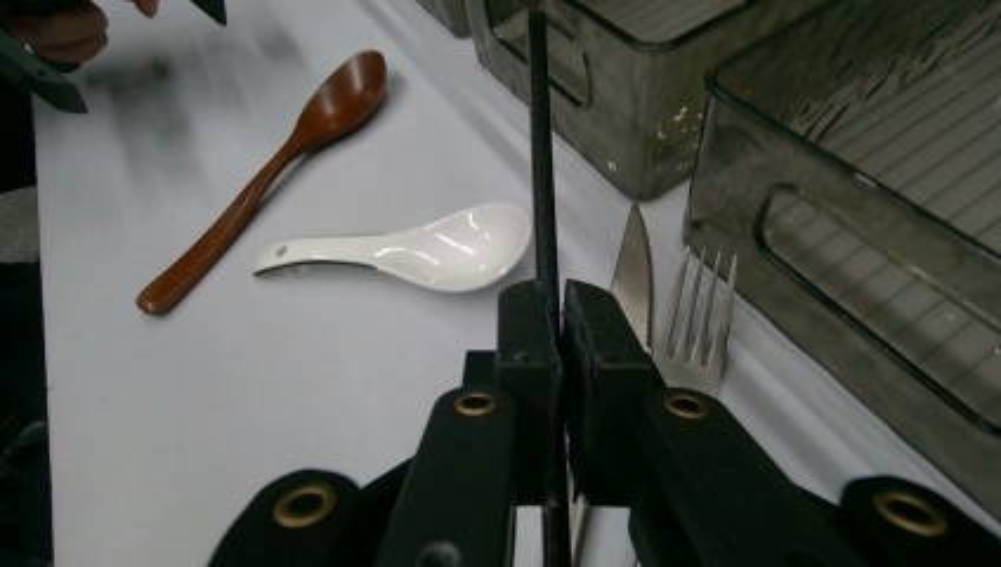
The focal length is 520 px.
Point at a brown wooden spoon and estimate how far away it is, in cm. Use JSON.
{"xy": [343, 105], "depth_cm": 27.9}
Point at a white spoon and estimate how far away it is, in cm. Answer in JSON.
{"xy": [454, 253], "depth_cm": 21.3}
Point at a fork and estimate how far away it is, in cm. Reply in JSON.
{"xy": [690, 357], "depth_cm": 18.2}
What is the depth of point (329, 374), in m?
0.206
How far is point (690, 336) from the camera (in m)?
0.187
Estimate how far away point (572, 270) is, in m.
0.214
